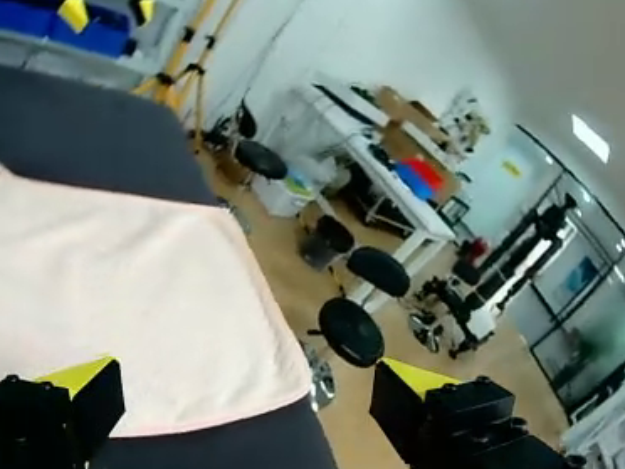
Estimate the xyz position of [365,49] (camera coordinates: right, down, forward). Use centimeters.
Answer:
(49.0, -152.3, 264.5)

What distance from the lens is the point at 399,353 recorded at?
2.023m

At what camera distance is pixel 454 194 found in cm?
331.3

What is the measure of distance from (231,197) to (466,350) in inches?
81.44

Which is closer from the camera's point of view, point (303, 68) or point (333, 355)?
point (333, 355)

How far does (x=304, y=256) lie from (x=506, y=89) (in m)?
3.648

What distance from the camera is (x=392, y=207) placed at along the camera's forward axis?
10.433ft

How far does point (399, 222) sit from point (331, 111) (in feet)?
4.908

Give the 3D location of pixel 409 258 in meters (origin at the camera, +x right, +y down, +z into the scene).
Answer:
(0.533, 0.124, 1.893)

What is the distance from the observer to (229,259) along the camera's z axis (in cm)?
49.7

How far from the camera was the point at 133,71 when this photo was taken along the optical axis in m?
1.680

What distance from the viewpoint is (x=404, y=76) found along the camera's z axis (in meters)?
3.017

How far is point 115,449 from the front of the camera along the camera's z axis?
0.223 meters

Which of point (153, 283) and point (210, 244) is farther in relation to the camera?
point (210, 244)

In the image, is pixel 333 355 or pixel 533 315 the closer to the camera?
pixel 333 355

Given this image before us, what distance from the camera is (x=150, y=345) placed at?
318mm

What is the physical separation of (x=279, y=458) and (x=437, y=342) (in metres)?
2.347

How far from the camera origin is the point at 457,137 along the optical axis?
3923 mm

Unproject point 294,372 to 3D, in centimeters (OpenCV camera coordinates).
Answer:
(-1.8, 16.6, 40.7)

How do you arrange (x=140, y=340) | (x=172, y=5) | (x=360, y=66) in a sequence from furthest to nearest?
(x=360, y=66), (x=172, y=5), (x=140, y=340)

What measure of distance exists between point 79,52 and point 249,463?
1.872 metres

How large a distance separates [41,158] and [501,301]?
9.738ft

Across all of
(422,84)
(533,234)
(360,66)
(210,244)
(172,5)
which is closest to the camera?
(210,244)
